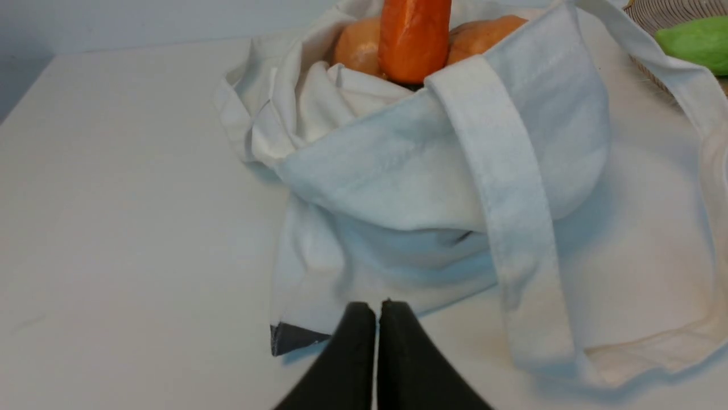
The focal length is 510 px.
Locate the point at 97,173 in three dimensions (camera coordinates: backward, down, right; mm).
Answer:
(-393, -29, -204)

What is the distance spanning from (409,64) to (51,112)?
13.86 inches

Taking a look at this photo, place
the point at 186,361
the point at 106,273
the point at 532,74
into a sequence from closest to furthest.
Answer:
the point at 532,74
the point at 186,361
the point at 106,273

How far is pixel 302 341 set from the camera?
0.877 ft

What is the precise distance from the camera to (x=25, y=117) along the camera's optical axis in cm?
45.7

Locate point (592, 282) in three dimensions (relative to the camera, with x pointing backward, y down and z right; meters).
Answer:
(-0.293, 0.040, 0.129)

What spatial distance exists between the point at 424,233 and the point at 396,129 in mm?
58

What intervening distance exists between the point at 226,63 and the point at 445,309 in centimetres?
35.2

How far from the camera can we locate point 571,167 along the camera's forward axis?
0.26 metres

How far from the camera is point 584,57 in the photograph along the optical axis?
0.25 m

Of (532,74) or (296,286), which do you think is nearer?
(532,74)

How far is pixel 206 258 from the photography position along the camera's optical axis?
0.32 metres

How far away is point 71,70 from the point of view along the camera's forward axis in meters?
0.52

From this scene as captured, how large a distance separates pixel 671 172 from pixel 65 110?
1.625 ft

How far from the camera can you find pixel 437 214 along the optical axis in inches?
9.57

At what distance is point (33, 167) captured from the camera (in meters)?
0.40

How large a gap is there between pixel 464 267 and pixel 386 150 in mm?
99

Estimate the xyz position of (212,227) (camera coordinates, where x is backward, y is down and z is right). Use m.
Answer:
(-0.345, 0.011, -0.103)

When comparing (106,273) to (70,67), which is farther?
(70,67)

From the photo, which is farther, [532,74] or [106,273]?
[106,273]

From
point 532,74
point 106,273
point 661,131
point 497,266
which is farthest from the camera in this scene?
point 661,131

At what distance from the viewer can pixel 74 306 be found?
0.992ft

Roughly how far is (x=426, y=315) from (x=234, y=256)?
127mm
